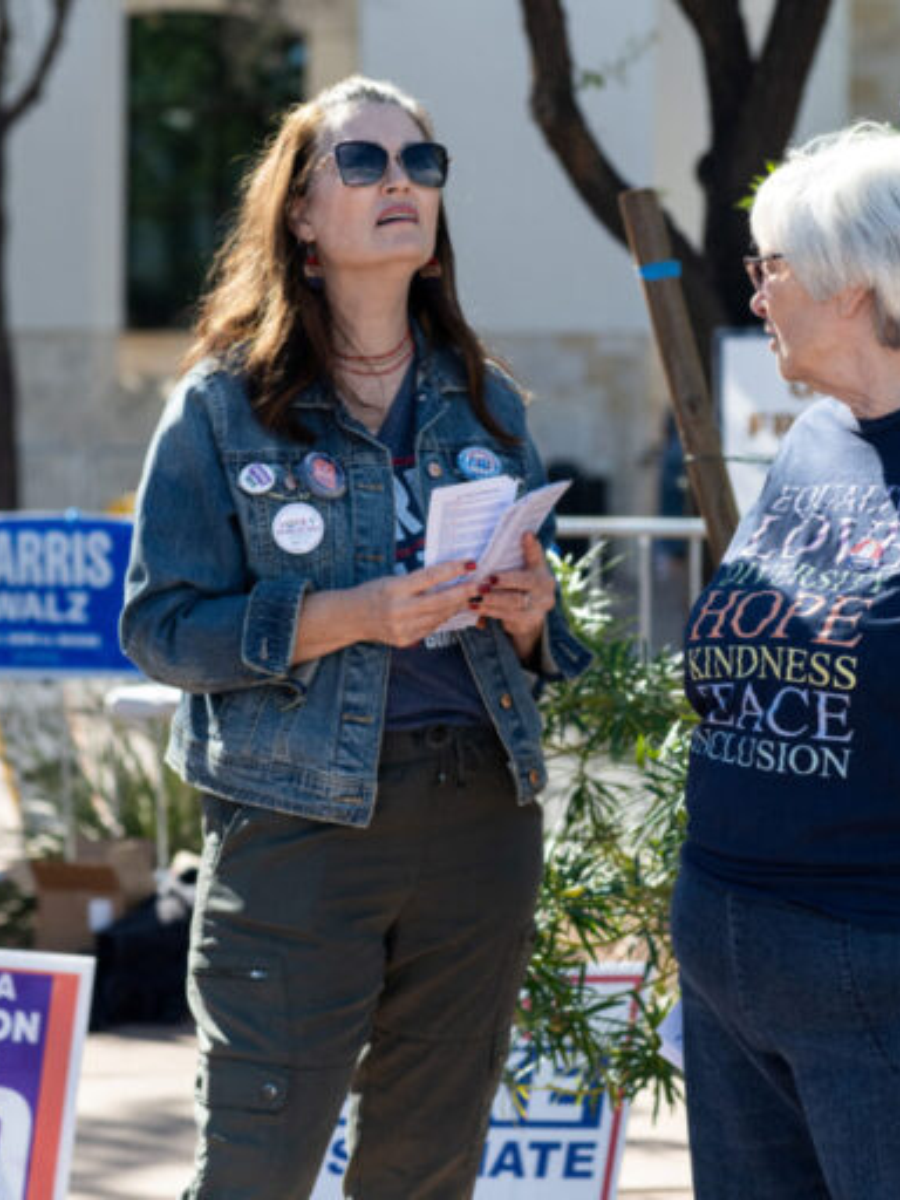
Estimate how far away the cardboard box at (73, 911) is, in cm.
1251.6
